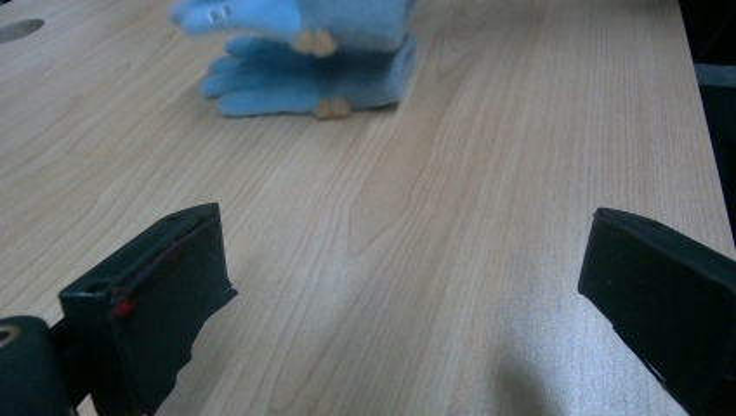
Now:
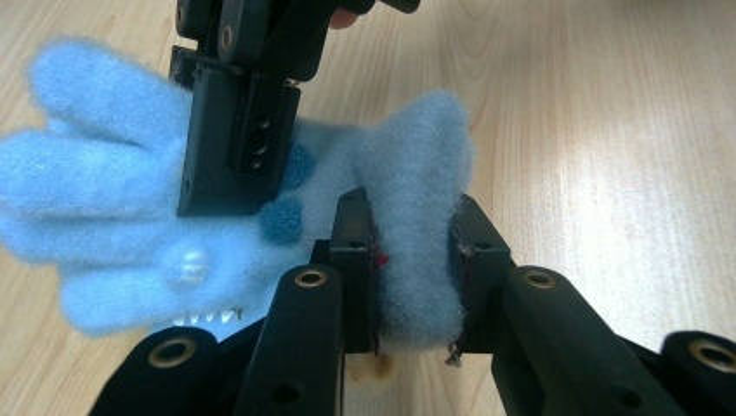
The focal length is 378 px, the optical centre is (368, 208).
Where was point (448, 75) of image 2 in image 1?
[436, 46]
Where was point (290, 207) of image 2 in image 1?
out of view
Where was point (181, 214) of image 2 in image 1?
moved
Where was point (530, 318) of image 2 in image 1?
on the gripper
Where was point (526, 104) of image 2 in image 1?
[492, 69]
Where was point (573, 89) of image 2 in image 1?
[534, 65]
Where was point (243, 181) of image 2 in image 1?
moved
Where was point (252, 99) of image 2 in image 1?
moved
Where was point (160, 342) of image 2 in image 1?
on the gripper
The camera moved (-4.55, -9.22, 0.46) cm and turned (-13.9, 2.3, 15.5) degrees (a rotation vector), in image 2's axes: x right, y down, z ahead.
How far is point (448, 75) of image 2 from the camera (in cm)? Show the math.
Match in image 1: (436, 46)
Lens distortion: small
Corrected for the turn = (436, 46) rotated by (13.9, -2.3, -15.5) degrees = (364, -89)
Shift in y = -89 - 75 = -164 px
Pixels from centre = -89 - 208 = -297 px
Depth = (focal length × move down - pixels from centre × move ahead) / shift = (378 × (-9.22) - (-297) × 0.46) / (-164) = (-3485.16 - (-136.62)) / (-164) = -3348.54 / (-164) = 20.4 cm
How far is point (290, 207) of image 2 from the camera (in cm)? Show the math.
Match in image 1: out of view, so can't triangulate
Depth ≈ 9.3 cm
